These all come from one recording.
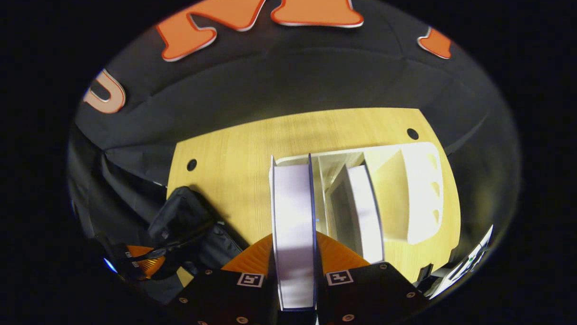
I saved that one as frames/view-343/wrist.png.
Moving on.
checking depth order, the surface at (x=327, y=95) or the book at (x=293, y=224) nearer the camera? The book at (x=293, y=224)
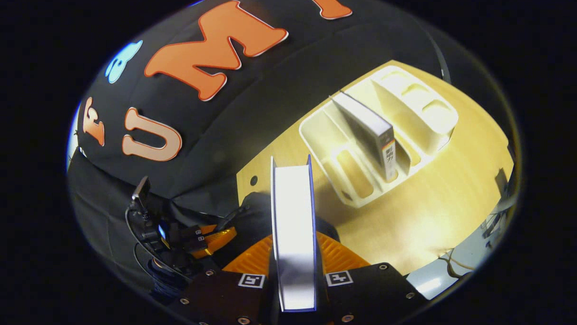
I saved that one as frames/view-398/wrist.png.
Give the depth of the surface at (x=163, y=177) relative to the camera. ~58.6 cm
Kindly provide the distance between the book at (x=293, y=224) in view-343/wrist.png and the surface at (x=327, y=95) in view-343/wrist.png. ~40.7 cm
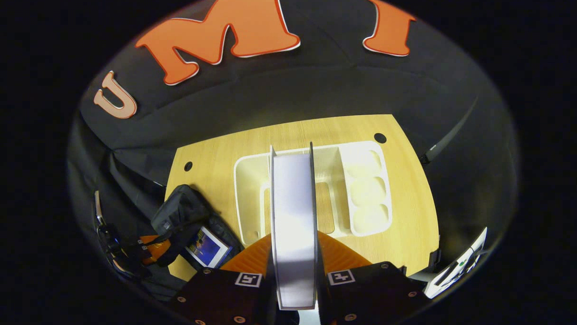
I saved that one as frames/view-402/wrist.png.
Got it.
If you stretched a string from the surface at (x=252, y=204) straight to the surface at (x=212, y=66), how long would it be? ~42.6 cm
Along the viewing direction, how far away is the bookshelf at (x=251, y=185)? ~41.3 cm
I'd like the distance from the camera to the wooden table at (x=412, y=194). ~38.0 cm
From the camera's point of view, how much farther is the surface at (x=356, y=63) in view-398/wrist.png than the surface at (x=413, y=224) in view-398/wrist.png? ~20.2 cm
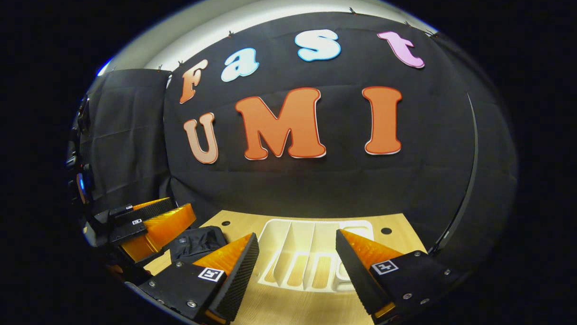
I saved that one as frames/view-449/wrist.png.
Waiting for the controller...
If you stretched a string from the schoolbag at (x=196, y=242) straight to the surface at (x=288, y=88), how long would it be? ~77.1 cm
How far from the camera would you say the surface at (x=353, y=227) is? ~37.8 cm
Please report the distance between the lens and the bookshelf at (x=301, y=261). ~41.9 cm
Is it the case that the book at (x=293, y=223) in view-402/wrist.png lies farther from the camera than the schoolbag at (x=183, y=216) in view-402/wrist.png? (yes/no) No
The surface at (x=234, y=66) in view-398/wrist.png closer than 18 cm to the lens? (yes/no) No
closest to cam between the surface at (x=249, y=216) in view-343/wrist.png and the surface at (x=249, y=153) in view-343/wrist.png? The surface at (x=249, y=216) in view-343/wrist.png
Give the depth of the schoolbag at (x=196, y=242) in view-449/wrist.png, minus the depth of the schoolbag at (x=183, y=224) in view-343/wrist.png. 12.3 cm
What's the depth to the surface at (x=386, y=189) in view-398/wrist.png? ~32.6 cm
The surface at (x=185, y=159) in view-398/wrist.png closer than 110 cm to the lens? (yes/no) Yes
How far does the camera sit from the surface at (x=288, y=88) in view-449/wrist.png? ~51.2 cm
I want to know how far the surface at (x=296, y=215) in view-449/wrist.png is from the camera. ~73.7 cm
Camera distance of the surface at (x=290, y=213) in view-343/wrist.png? ~11.7 cm
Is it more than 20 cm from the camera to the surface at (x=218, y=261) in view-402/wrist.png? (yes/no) Yes
